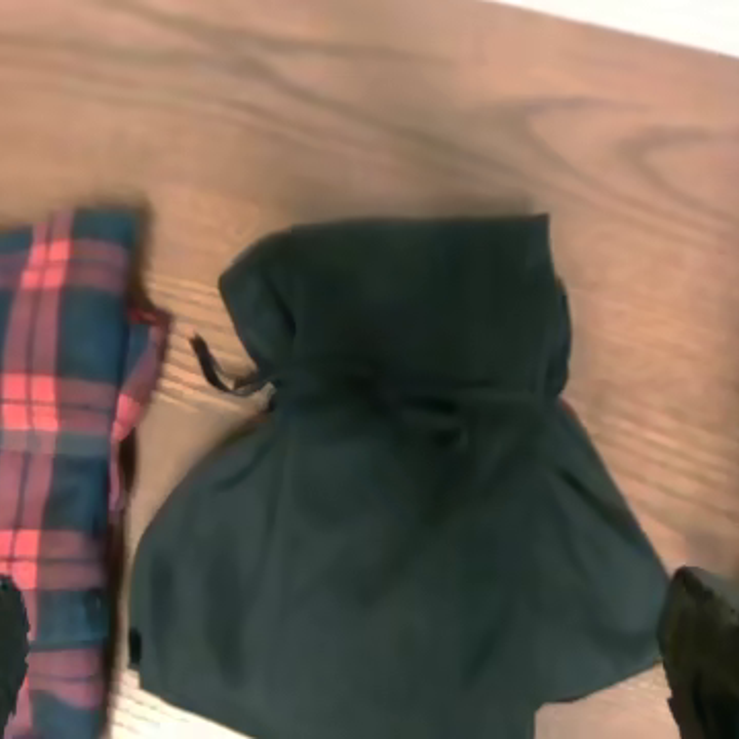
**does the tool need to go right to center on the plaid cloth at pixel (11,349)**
Nope

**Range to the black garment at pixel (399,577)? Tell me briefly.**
It's 34 cm away.

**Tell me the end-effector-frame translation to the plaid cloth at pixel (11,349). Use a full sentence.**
It's 17 cm to the left, 7 cm down and 25 cm forward in the gripper's frame.

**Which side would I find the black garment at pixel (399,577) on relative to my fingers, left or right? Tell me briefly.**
Looks like right.

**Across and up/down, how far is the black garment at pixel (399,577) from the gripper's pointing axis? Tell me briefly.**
Move 4 cm to the right and 17 cm down.

